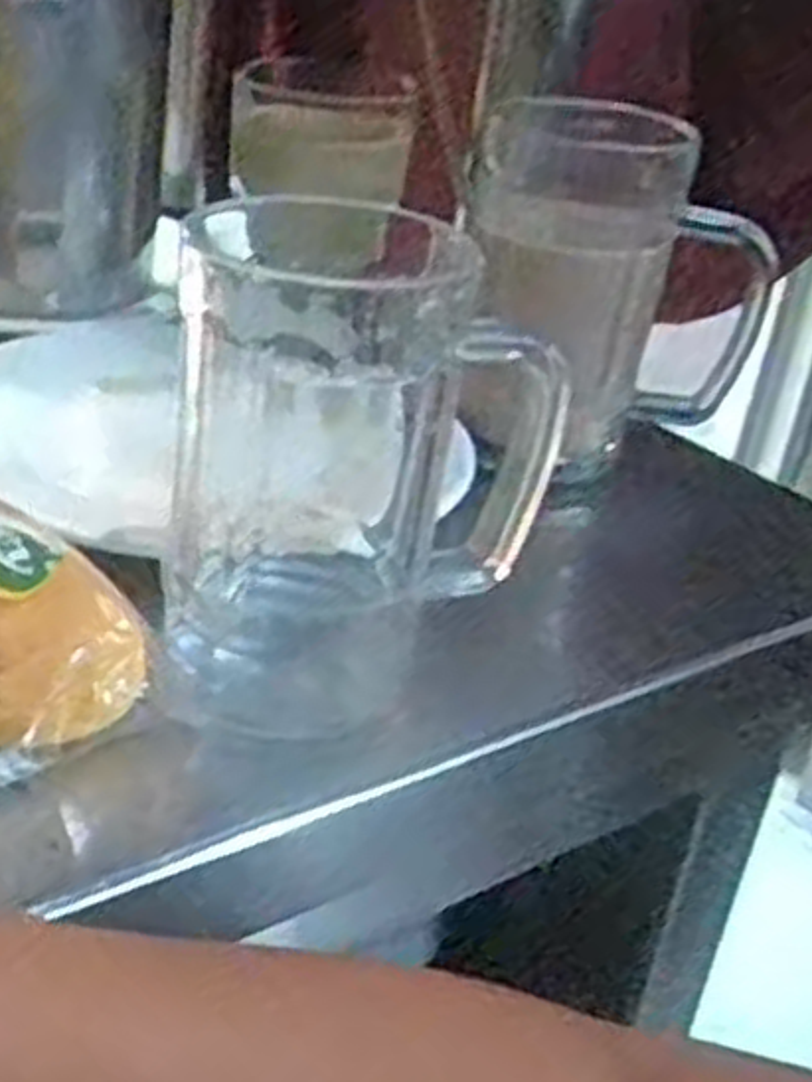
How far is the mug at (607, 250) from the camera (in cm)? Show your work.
Edges: (586, 99), (586, 469)
Real span ≈ 13.8 cm
Apparent span = 469 − 99 = 370 px
Focal length ≈ 1420 px
Depth = focal length × real span / apparent span = 1420 × 13.8 / 370 = 53.0 cm
